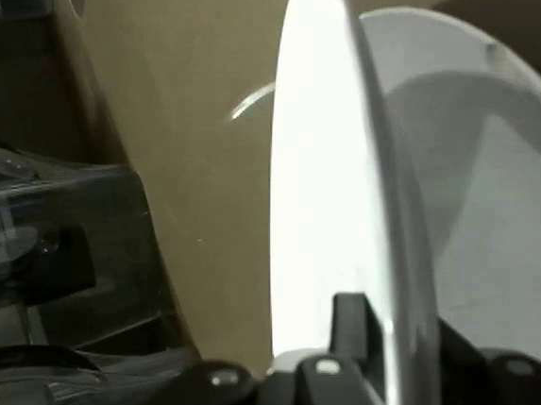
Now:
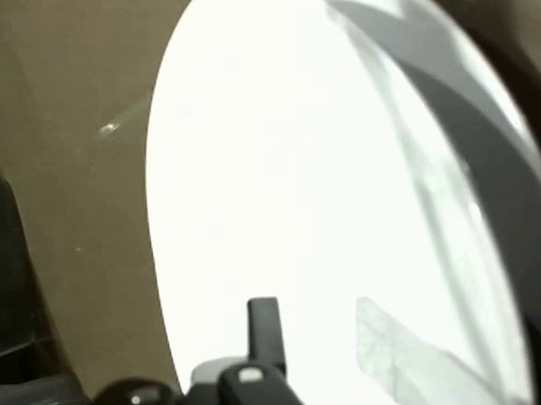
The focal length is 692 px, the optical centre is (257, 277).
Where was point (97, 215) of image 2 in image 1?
[216, 212]
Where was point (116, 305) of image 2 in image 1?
[232, 291]
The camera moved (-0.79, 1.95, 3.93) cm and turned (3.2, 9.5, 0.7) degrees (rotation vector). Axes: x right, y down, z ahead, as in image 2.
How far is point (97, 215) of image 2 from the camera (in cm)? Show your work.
In image 1: (216, 212)
Lens distortion: small
With the camera's turn undone = (216, 212) rotated by (-3.2, -9.5, -0.7) degrees = (98, 251)
Parallax in y = 251 - 215 = 36 px
Pixels from centre = 251 - 277 = -26 px
Depth = (focal length · move down - pixels from centre · move ahead) / parallax = (692 · 1.95 - (-26) · 3.93) / 36 = (1349.4 - (-102.18)) / 36 = 1451.58 / 36 = 40.3 cm
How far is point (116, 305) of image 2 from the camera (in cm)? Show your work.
In image 1: (232, 291)
Lens distortion: small
With the camera's turn undone = (232, 291) rotated by (-3.2, -9.5, -0.7) degrees = (116, 332)
Parallax in y = 332 - 305 = 27 px
Pixels from centre = 332 - 277 = 55 px
Depth = (focal length · move down - pixels from centre · move ahead) / parallax = (692 · 1.95 - 55 · 3.93) / 27 = (1349.4 - 216.15) / 27 = 1133.25 / 27 = 42.0 cm
